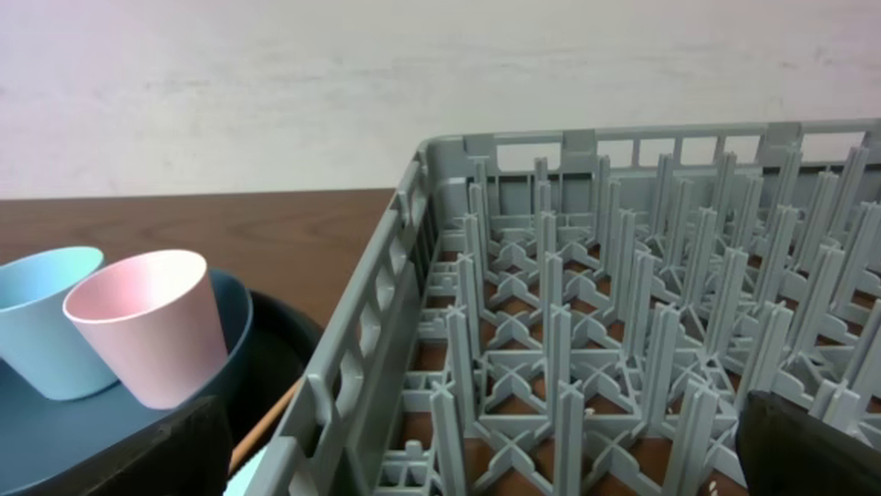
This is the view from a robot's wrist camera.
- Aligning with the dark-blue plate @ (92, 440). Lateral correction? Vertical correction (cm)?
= left: 24.2; down: 15.8
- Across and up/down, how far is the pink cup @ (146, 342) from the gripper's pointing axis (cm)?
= left: 19.3; down: 9.0
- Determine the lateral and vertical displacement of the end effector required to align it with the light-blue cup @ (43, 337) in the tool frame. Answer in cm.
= left: 27.1; down: 10.0
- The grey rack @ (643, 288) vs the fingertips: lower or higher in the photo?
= higher
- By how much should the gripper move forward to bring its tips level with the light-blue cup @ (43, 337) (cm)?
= 17.9
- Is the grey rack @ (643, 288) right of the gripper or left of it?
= right
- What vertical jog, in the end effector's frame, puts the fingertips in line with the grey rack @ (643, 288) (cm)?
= down: 7.9
